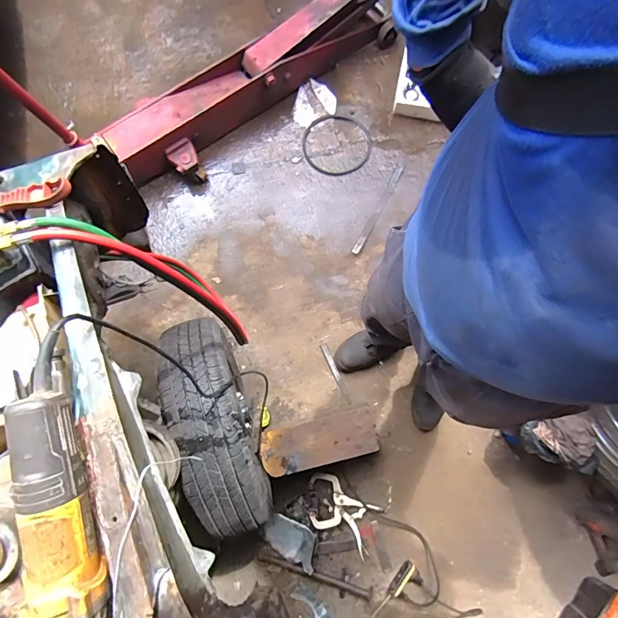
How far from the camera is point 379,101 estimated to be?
5.706 ft

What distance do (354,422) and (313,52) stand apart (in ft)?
4.805

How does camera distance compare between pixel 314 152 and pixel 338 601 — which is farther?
pixel 314 152

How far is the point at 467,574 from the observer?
1.277 metres

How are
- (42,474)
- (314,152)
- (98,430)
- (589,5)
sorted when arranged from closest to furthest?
(589,5), (42,474), (98,430), (314,152)

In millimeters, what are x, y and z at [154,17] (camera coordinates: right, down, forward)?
(-723, -1359, 1857)

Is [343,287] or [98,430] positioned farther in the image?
[343,287]

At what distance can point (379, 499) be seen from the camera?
1.319 m

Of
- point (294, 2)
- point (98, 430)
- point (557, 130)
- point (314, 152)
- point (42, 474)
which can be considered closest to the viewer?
point (557, 130)

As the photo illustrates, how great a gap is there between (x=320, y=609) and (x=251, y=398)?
2.257 feet

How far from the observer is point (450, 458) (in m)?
1.351

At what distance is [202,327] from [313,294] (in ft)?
2.022

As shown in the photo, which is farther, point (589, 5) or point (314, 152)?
point (314, 152)

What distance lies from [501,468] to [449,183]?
1302 mm

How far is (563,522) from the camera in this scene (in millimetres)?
1324

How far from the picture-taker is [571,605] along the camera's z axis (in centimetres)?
124.9

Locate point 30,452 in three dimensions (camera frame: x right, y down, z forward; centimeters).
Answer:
(-25.8, 13.3, 36.8)

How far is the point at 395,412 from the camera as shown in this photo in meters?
1.378

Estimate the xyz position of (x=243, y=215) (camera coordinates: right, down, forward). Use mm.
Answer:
(-262, -370, 1580)

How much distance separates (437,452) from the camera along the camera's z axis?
134.8cm

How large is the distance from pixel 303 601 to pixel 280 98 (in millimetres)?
1887

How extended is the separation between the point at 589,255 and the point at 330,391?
3.952ft

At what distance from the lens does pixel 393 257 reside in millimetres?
622
